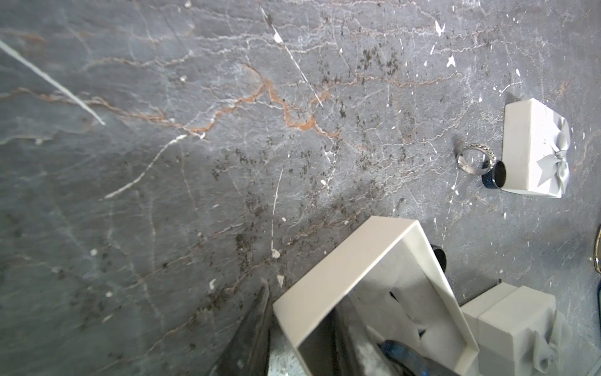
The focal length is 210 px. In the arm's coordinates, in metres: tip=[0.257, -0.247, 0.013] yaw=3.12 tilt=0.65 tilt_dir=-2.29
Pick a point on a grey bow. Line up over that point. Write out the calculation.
Grey bow: at (543, 352)
Spot straight below the gripper: (300, 298)
Offset right in the picture ≈ 0.159 m
Offset up in the picture ≈ -0.055 m
Picture right, in the arm's axes = (cos(yaw), sin(yaw)) = (cos(3.12), sin(3.12)) = (-1.000, 0.022)
Picture up, in the arm's axes = (-sin(yaw), cos(yaw)) = (-0.022, -1.000)
Move = offset right × picture right + offset up × picture up = 0.159 × (-1.000, 0.022) + (-0.055) × (-0.022, -1.000) = (-0.158, 0.058) m
Target = tip + move = (0.257, -0.247) + (-0.158, 0.058) = (0.099, -0.189) m
Distance to move = √((-0.158)² + 0.058²) = 0.168 m
Lined up to begin with (within 0.02 m)? 0.168 ≥ 0.02, so no
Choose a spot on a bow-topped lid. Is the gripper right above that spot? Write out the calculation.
Bow-topped lid: at (536, 149)
Spot straight below the gripper: (300, 298)
Offset right in the picture ≈ 0.206 m
Offset up in the picture ≈ 0.073 m
Picture right, in the arm's axes = (cos(yaw), sin(yaw)) = (cos(3.12), sin(3.12)) = (-1.000, 0.022)
Picture up, in the arm's axes = (-sin(yaw), cos(yaw)) = (-0.022, -1.000)
Move = offset right × picture right + offset up × picture up = 0.206 × (-1.000, 0.022) + 0.073 × (-0.022, -1.000) = (-0.208, -0.068) m
Target = tip + move = (0.257, -0.247) + (-0.208, -0.068) = (0.049, -0.315) m
Distance to move = √((-0.208)² + (-0.068)²) = 0.219 m
Lined up (within 0.02 m)? 0.219 ≥ 0.02, so no
